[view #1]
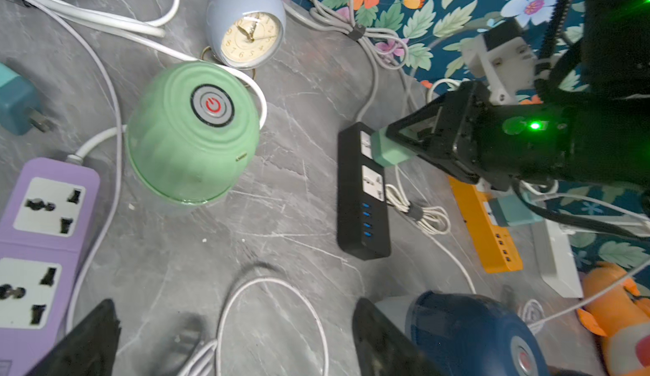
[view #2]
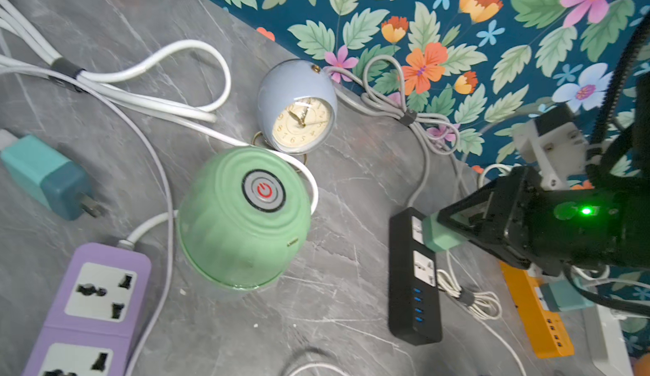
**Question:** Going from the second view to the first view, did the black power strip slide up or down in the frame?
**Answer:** up

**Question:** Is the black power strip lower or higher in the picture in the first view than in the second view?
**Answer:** higher

